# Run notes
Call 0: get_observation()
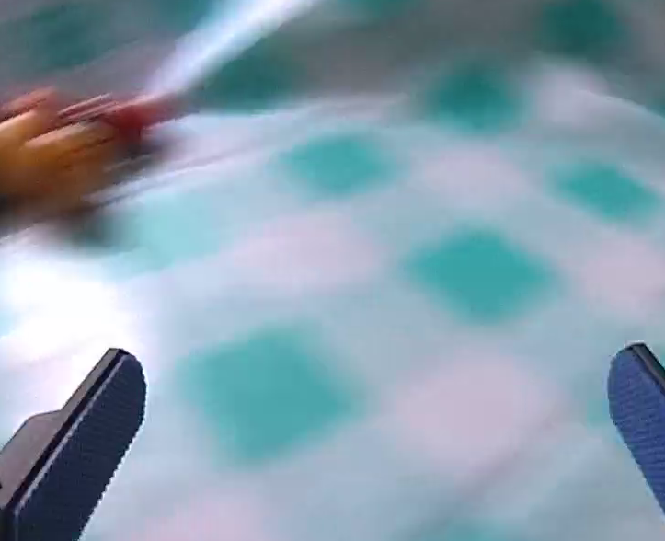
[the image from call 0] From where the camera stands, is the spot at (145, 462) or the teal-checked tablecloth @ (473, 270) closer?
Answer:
The closer one is the spot at (145, 462).
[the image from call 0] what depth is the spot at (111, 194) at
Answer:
That's 29.1 cm.
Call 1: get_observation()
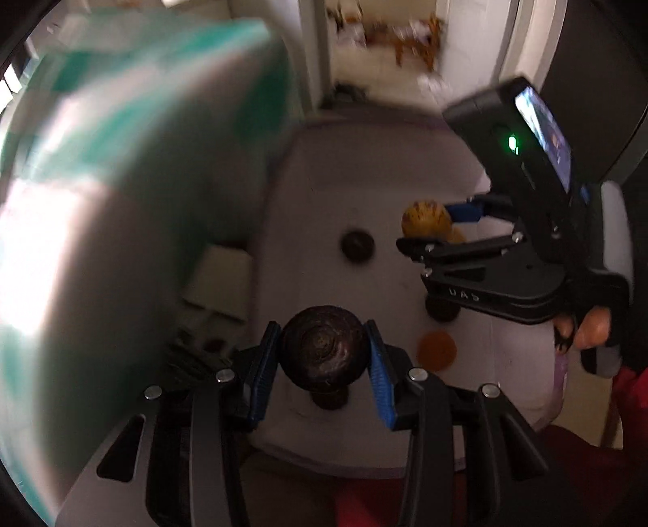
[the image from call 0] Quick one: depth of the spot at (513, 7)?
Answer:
It's 35.2 cm away.
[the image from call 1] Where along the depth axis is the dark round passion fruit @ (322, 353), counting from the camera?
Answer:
Depth: 10.0 cm.
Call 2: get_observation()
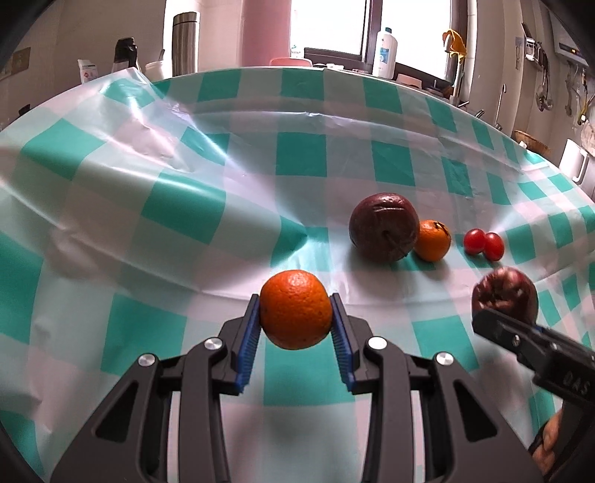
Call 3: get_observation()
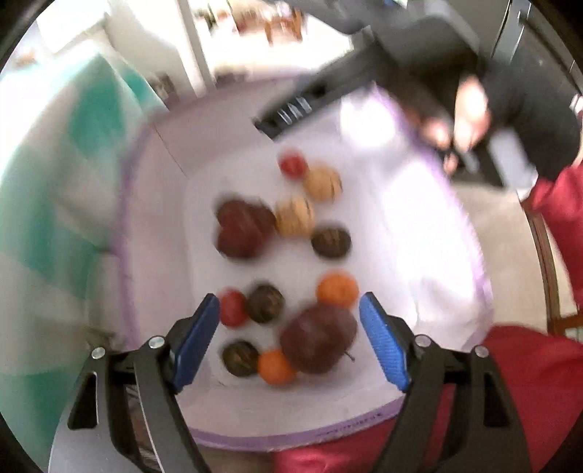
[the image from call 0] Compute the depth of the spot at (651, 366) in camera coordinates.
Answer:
About 9.1 cm.
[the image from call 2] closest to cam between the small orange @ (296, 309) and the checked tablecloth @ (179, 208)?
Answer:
Looks like the small orange.
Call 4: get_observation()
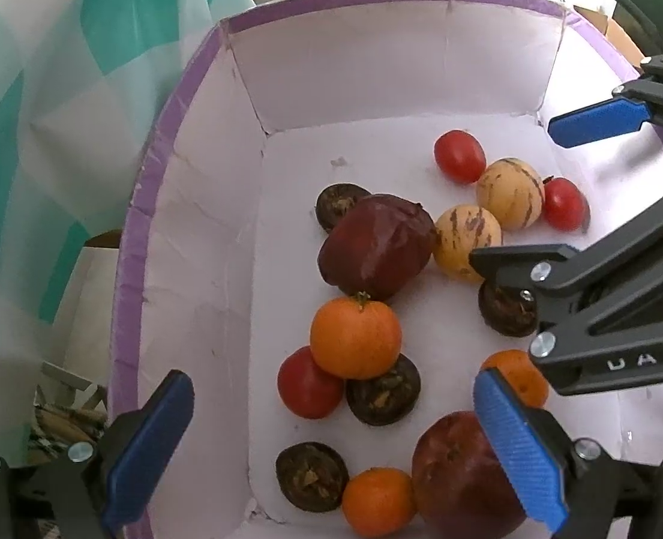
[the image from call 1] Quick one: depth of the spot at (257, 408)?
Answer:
Maybe 7.0 cm.
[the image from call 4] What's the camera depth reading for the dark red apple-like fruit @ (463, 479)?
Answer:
About 13.6 cm.
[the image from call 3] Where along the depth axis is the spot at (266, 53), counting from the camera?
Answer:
Looks like 123.8 cm.
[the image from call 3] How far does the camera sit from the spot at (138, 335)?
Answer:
I'd estimate 12.4 cm.
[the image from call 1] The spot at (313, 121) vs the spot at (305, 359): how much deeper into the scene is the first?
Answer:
About 14.9 cm further away.
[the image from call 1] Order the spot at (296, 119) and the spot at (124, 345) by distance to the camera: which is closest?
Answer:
the spot at (124, 345)
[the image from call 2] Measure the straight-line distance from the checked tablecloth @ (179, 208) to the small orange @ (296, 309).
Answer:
Roughly 10.7 cm in a straight line.
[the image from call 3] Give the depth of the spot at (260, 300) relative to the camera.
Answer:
The depth is 18.8 cm.
